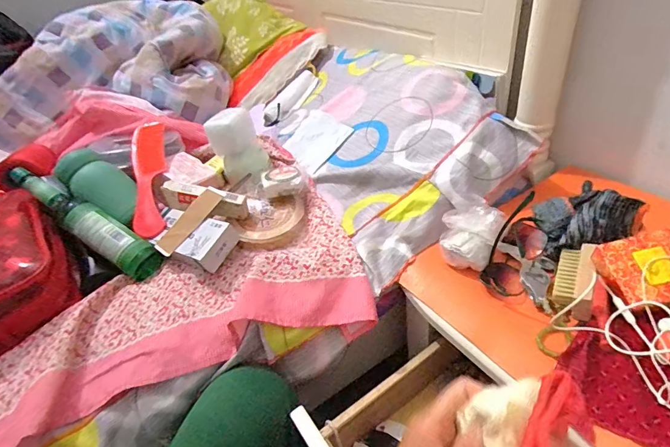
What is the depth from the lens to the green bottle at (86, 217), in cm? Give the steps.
Edges: (10, 170), (156, 271)
Actual span across the line of sight ≈ 24.2 cm
Span in the image = sqrt((156 - 10)^2 + (271 - 170)^2) = 178 px
Focal length ≈ 400 px
Depth = focal length * actual span / span in the image = 400 * 24.2 / 178 = 54.4 cm
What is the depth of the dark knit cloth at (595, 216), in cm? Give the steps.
Edges: (544, 234), (643, 201)
Actual span across the line of sight ≈ 13.1 cm
Span in the image = sqrt((643 - 544)^2 + (234 - 201)^2) = 104 px
Depth = focal length * actual span / span in the image = 400 * 13.1 / 104 = 50.4 cm
